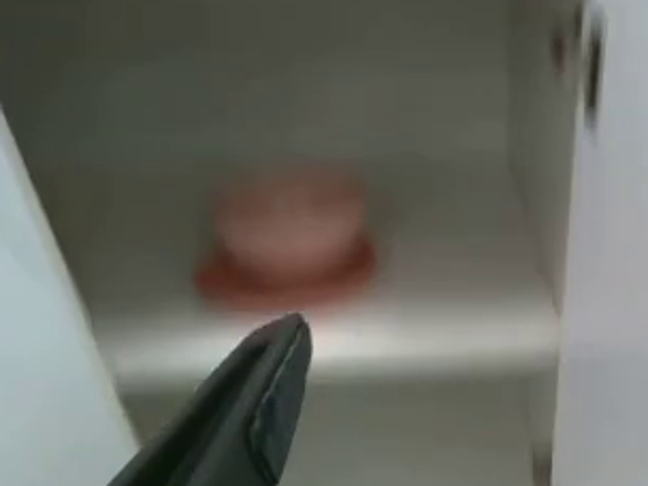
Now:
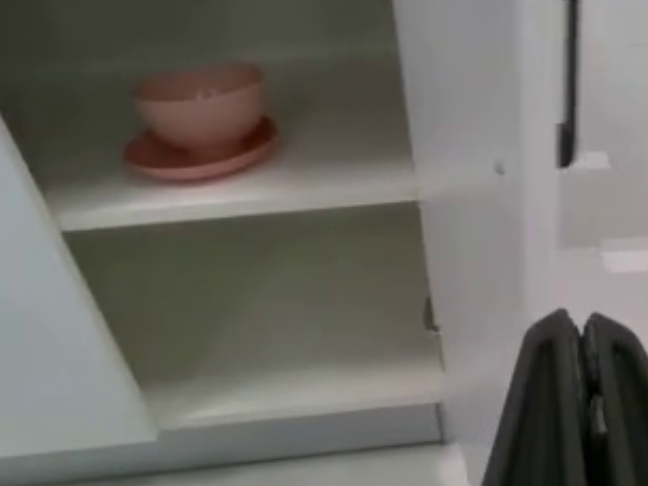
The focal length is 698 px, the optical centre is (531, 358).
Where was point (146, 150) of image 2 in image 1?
[219, 274]
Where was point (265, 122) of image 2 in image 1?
[364, 249]
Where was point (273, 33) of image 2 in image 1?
[352, 113]
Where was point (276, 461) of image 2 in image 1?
out of view
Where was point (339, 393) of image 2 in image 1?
out of view
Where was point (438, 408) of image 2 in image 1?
out of view
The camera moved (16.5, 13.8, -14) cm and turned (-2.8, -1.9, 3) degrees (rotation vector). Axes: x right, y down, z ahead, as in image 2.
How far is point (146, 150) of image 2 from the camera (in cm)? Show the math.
In image 1: (219, 274)
Lens distortion: small
With the camera's turn undone = (219, 274) rotated by (2.8, 1.9, -3) degrees = (240, 256)
Disparity in y = 256 - 150 = 106 px
Pixels from centre = 256 - 358 = -102 px
Depth = (focal length * move down - pixels from centre * move ahead) / disparity = (698 * 13.8 - (-102) * (-14)) / 106 = (9632.4 - 1428) / 106 = 8204.4 / 106 = 77.4 cm
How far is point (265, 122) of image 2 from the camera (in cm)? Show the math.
In image 1: (364, 249)
Lens distortion: small
With the camera's turn undone = (364, 249) rotated by (2.8, 1.9, -3) degrees = (381, 223)
Disparity in x = 381 - 265 = 116 px
Pixels from centre = 381 - 531 = -150 px
Depth = (focal length * move right - pixels from centre * move ahead) / disparity = (698 * 16.5 - (-150) * (-14)) / 116 = (11517 - 2100) / 116 = 9417 / 116 = 81.2 cm
